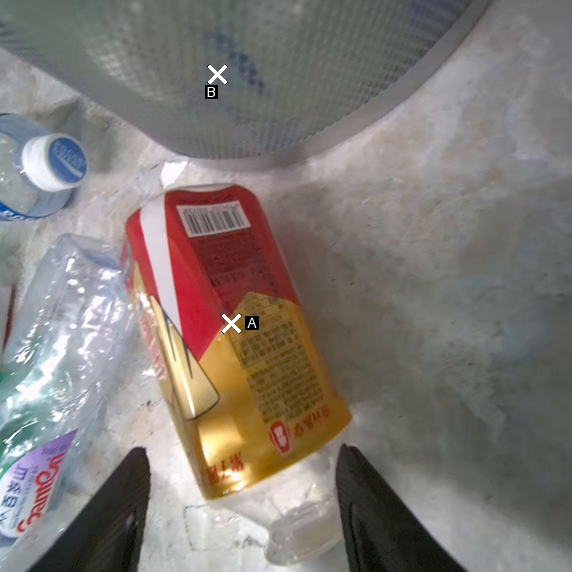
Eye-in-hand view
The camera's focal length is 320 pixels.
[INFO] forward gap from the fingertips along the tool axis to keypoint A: 18 millimetres
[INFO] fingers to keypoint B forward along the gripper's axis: 53 millimetres
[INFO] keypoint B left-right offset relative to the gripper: left 5 millimetres
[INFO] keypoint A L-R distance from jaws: left 1 millimetre
